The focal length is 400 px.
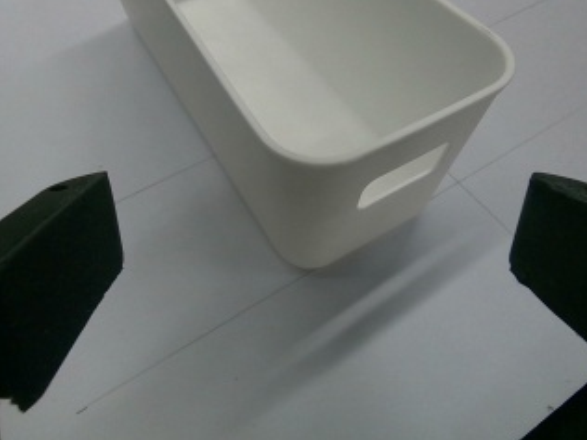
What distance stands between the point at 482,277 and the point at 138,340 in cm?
16.9

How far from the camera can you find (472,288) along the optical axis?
197mm

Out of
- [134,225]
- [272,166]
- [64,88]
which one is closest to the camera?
[272,166]

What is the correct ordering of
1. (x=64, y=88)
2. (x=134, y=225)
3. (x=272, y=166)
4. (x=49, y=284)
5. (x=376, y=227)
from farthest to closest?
(x=64, y=88) > (x=134, y=225) > (x=376, y=227) > (x=272, y=166) > (x=49, y=284)

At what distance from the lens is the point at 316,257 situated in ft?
0.598

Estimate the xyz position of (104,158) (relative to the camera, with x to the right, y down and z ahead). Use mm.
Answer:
(-114, -37, 242)

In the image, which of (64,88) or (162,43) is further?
(64,88)

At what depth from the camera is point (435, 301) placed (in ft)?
0.637

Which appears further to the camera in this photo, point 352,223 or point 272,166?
point 352,223

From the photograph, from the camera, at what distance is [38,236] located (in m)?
0.065

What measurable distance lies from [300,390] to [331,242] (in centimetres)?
6.6

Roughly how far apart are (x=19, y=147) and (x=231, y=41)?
0.514ft

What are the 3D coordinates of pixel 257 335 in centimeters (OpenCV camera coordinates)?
(-1.7, 5.4, 18.8)

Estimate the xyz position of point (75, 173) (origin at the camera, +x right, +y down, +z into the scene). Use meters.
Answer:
(-0.129, -0.027, 0.236)

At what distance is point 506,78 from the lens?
0.135 metres

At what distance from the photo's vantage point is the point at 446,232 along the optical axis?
0.213 meters

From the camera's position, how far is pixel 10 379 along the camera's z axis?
0.060m

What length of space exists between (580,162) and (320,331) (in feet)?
0.603

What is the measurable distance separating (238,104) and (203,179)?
110 mm

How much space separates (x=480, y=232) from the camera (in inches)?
8.37

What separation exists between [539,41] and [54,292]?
1.125 feet

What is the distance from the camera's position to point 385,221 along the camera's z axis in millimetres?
192

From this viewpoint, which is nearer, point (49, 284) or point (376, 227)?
point (49, 284)
